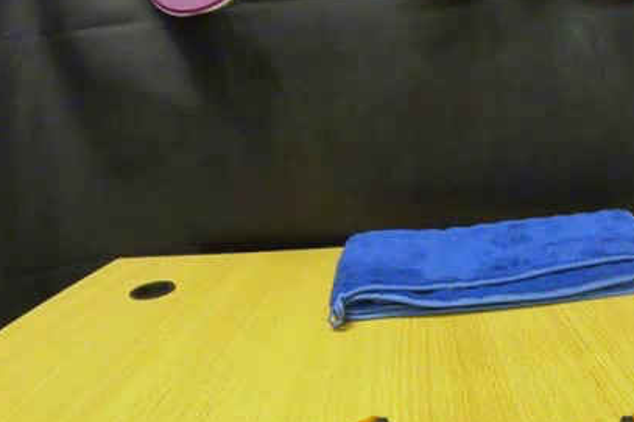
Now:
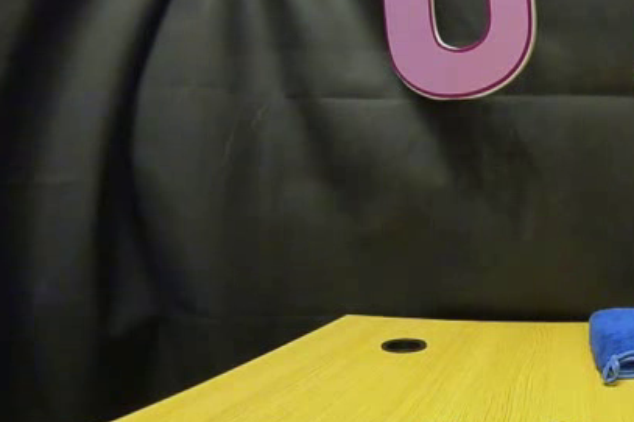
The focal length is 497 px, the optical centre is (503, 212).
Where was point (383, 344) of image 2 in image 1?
[133, 291]
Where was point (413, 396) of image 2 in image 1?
[131, 354]
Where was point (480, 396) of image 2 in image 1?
[196, 349]
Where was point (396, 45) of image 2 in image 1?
out of view
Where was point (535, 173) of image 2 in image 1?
[277, 88]
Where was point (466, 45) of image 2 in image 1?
out of view
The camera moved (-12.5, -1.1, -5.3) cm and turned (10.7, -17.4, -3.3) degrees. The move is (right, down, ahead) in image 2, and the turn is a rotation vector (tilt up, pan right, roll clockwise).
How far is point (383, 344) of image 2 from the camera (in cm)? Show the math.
In image 1: (133, 291)
Lens distortion: too large to triangulate
Depth by eye: about 56.0 cm
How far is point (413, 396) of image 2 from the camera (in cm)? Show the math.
In image 1: (131, 354)
Lens distortion: too large to triangulate
Depth by eye: about 40.0 cm
